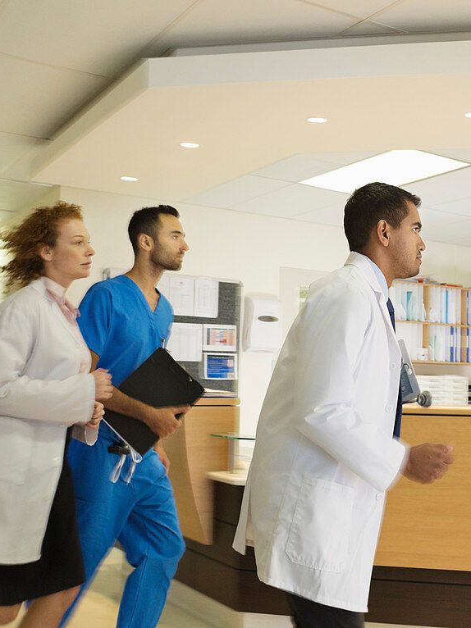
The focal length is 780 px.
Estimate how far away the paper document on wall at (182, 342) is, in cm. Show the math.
Edge pixels: (184, 322), (184, 361)
True size ≈ 30.9 cm
Size in the image = 361 − 322 = 39 px
Distance from the camera = focal length × true size ÷ size in the image = 780 × 30.9 ÷ 39 = 618.0 cm
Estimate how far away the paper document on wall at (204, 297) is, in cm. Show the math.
Edge pixels: (207, 277), (206, 317)
True size ≈ 32.8 cm
Size in the image = √((207 − 206)² + (317 − 277)²) = 40 px
Distance from the camera = focal length × true size ÷ size in the image = 780 × 32.8 ÷ 40 = 639.6 cm
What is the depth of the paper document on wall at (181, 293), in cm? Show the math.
Edge pixels: (181, 275), (180, 316)
True size ≈ 32.4 cm
Size in the image = √((181 − 180)² + (316 − 275)²) = 41 px
Distance from the camera = focal length × true size ÷ size in the image = 780 × 32.4 ÷ 41 = 616.4 cm
